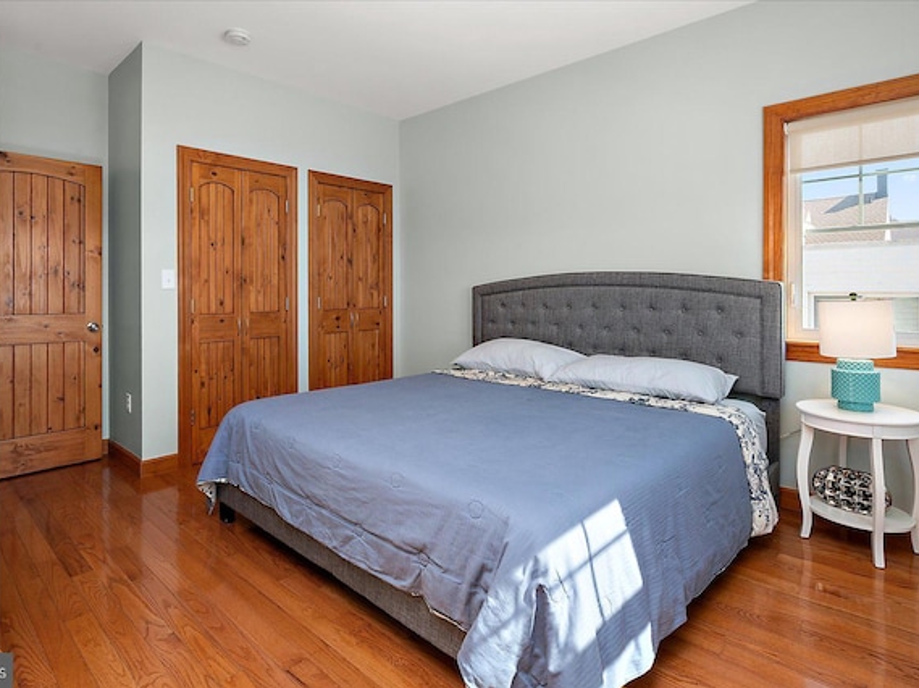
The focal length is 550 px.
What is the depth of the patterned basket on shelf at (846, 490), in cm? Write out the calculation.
Opposite edges: (810, 480), (892, 500)
True size ~ 37.7 cm
Size in pixels = sqrt((892 - 810)**2 + (500 - 480)**2) = 84 px
Distance from the camera = focal length * true size / size in pixels = 550 * 37.7 / 84 = 246.8 cm
